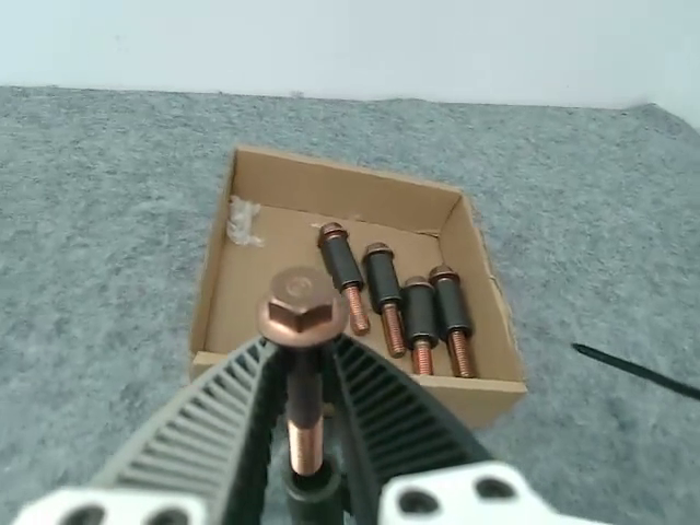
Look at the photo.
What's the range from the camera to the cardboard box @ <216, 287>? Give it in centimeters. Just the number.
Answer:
27.5
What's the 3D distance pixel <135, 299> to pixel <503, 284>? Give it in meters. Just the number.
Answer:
0.230
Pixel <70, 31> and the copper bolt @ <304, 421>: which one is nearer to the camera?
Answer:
copper bolt @ <304, 421>
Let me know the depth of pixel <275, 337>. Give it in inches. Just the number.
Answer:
4.3
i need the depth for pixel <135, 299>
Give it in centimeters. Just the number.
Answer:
25.9
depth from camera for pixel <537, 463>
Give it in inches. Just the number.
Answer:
9.8
